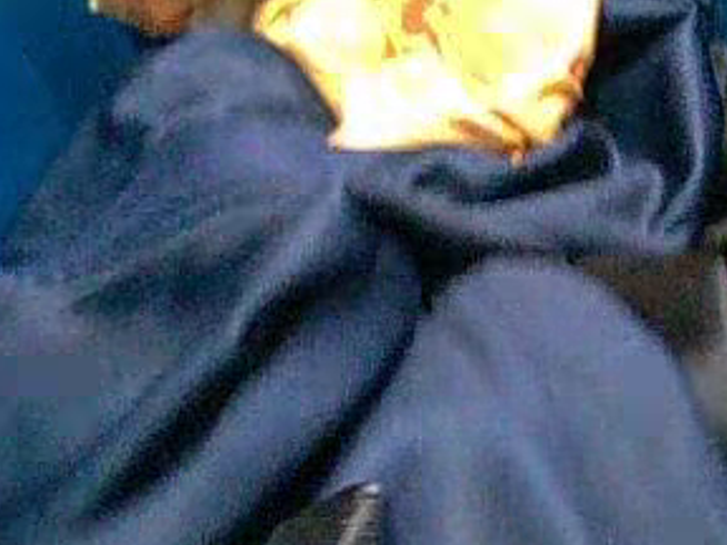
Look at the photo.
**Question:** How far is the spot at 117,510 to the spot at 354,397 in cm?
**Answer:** about 3.1 cm

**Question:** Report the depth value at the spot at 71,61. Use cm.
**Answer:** about 34.5 cm

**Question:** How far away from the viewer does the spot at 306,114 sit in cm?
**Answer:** about 28.8 cm

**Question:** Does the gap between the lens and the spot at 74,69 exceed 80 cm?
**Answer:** no

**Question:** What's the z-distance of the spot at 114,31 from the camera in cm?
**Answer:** about 35.2 cm

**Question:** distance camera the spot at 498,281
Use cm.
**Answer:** about 14.7 cm

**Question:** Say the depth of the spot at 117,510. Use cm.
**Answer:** about 12.0 cm

